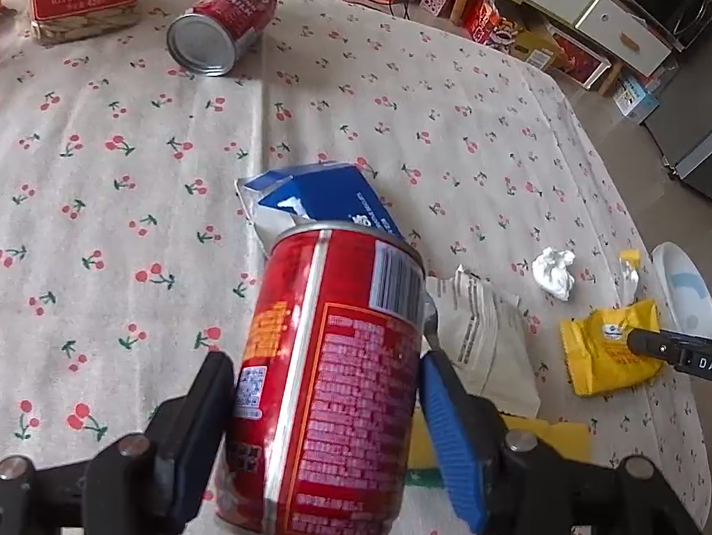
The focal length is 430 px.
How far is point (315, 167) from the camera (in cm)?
23.9
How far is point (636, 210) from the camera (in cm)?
104.6
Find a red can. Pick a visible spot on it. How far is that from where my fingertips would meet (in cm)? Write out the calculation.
Where the fingertips would meet: at (323, 365), depth ≈ 13.1 cm
Red can: at (313, 467), depth ≈ 8.0 cm
Forward = object depth − fingertip depth = 8.0 − 13.1 = -5.1 cm
Right of the fingertips ≈ -0.2 cm
Down from the fingertips ≈ 0.9 cm
Distance = √(forward² + right² + down²) = √((-5.1)² + (-0.2)² + 0.9²) = 5.2 cm
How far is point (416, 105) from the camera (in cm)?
32.8
